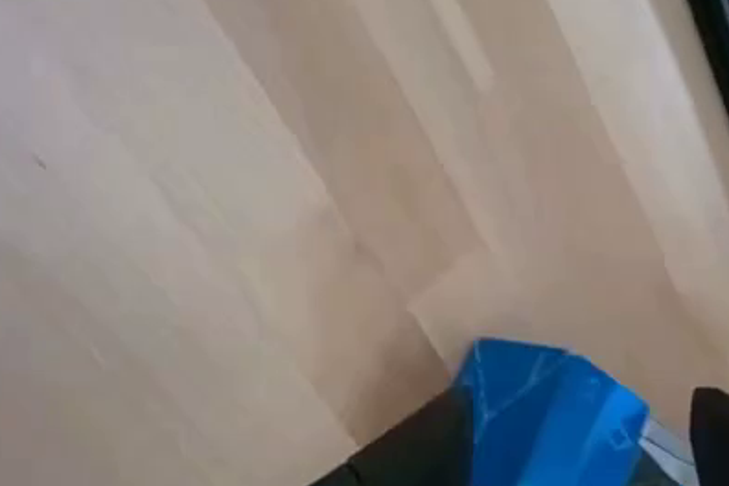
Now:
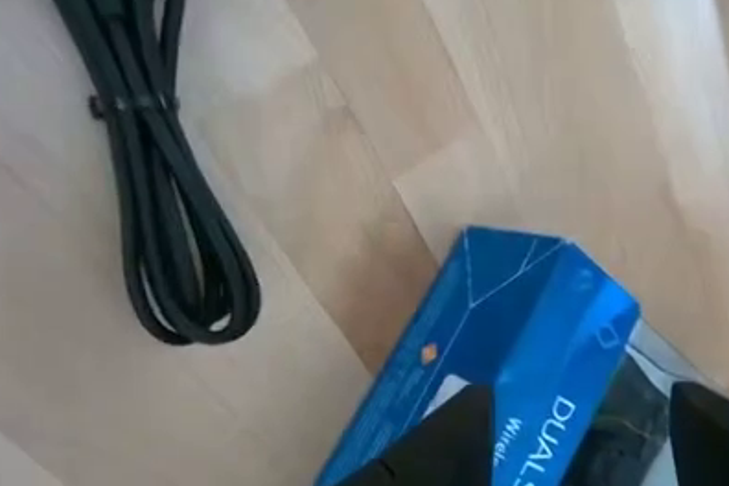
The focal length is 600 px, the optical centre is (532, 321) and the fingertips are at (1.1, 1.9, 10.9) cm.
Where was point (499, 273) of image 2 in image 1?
[511, 384]
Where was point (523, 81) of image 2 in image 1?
[523, 201]
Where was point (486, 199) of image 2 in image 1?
[495, 311]
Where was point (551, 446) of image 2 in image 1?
out of view
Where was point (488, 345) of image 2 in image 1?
[506, 456]
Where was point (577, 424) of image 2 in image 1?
out of view
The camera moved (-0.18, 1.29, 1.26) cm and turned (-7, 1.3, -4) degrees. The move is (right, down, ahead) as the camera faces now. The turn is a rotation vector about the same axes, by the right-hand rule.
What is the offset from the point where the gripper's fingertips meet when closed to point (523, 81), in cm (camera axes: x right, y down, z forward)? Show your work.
Match in image 1: (523, 201)
Lens distortion: small
Without the rotation = (523, 201) rotated by (7, -1.3, 4) degrees = (520, 122)
Parallax in y = 122 - 81 = 41 px
Pixels from centre = 122 - 321 = -199 px
Depth = (focal length × move down - pixels from centre × move ahead) / parallax = (600 × 1.29 - (-199) × 1.26) / 41 = (774 - (-250.74)) / 41 = 1024.74 / 41 = 25.0 cm
Right of the camera = (x - centre x) × depth / focal length = (523 - 532) × 25.0 / 600 = -0.4 cm
Down from the camera = (y - centre y) × depth / focal length = (81 - 321) × 25.0 / 600 = -10.0 cm
From the fingertips = (right, down, depth) - fingertips = (-0.4, -10.0, 25.0) - (1.1, 1.9, 10.9) = (-1.5, -11.9, 14.1) cm
Between the fingers? no
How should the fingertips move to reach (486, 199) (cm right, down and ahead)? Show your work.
Match in image 1: (495, 311)
Lens distortion: small
Without the rotation = (495, 311) rotated by (7, -1.3, 4) degrees = (484, 234)
Parallax in y = 234 - 199 = 35 px
Pixels from centre = 234 - 321 = -87 px
Depth = (focal length × move down - pixels from centre × move ahead) / parallax = (600 × 1.29 - (-87) × 1.26) / 35 = (774 - (-109.62)) / 35 = 883.62 / 35 = 25.2 cm
Right of the camera = (x - centre x) × depth / focal length = (486 - 532) × 25.2 / 600 = -1.9 cm
Down from the camera = (y - centre y) × depth / focal length = (199 - 321) × 25.2 / 600 = -5.1 cm
From the fingertips = (right, down, depth) - fingertips = (-1.9, -5.1, 25.2) - (1.1, 1.9, 10.9) = (-3.0, -7.0, 14.3) cm
Between the fingers? no
